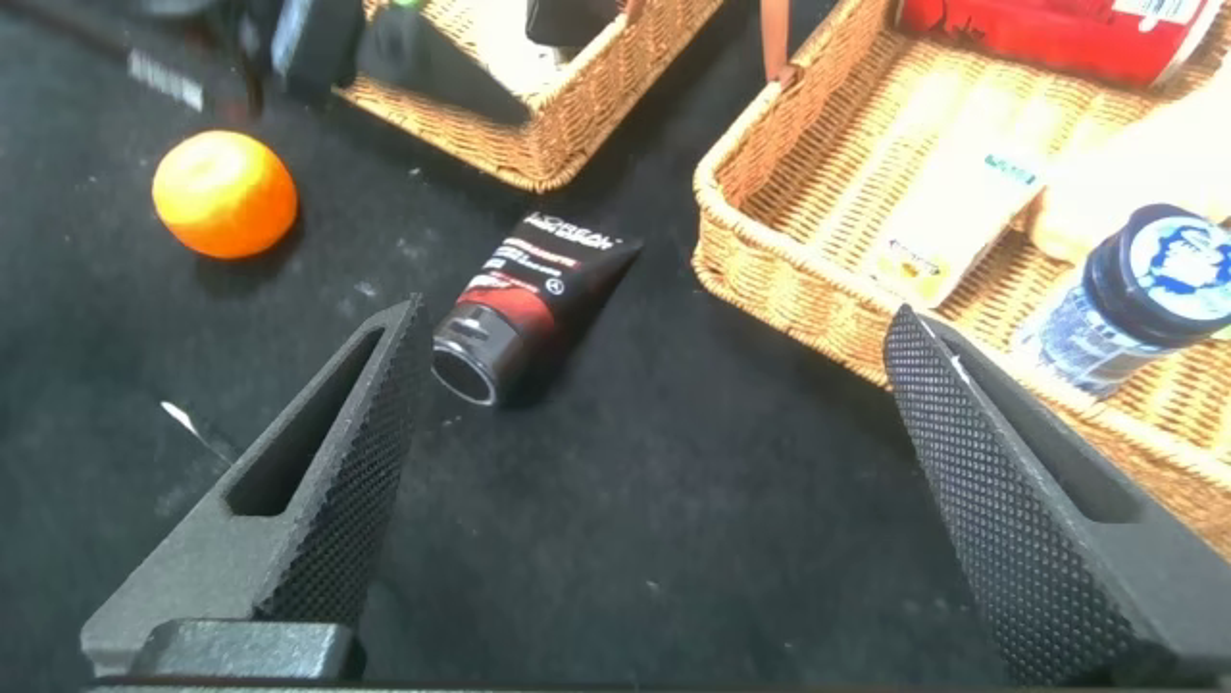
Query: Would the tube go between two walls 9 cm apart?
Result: Yep.
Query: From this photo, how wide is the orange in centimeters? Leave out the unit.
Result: 7.4
